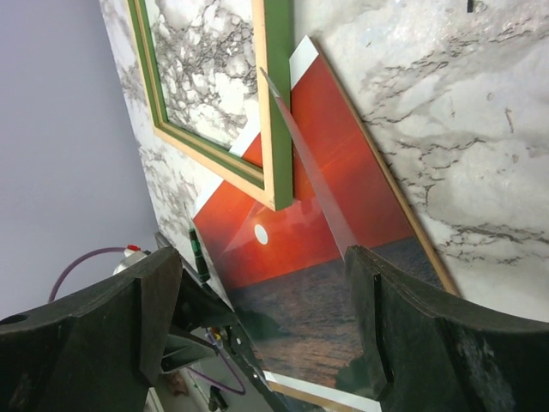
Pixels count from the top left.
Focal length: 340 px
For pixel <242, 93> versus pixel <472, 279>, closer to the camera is pixel <472, 279>.
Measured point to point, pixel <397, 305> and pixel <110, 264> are 885 millimeters apart.
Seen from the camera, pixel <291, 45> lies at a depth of 247 millimeters.
